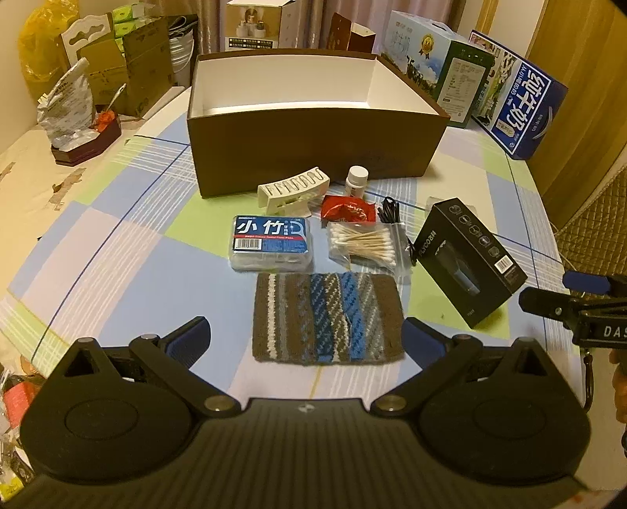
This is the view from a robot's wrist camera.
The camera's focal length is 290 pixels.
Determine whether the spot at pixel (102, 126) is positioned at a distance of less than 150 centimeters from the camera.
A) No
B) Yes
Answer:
B) Yes
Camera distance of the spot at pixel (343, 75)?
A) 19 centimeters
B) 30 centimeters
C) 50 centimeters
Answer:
C) 50 centimeters
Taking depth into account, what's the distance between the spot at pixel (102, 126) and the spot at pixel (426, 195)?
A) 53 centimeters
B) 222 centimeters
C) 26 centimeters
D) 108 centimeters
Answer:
D) 108 centimeters
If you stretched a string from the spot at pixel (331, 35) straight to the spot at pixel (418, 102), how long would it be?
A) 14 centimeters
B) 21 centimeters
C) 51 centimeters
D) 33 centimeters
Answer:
D) 33 centimeters
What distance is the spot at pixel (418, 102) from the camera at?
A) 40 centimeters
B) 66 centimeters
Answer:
A) 40 centimeters
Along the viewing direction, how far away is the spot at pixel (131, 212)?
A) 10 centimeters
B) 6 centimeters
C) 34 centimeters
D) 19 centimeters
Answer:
C) 34 centimeters
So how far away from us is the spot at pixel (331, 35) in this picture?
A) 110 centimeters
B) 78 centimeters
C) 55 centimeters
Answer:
C) 55 centimeters
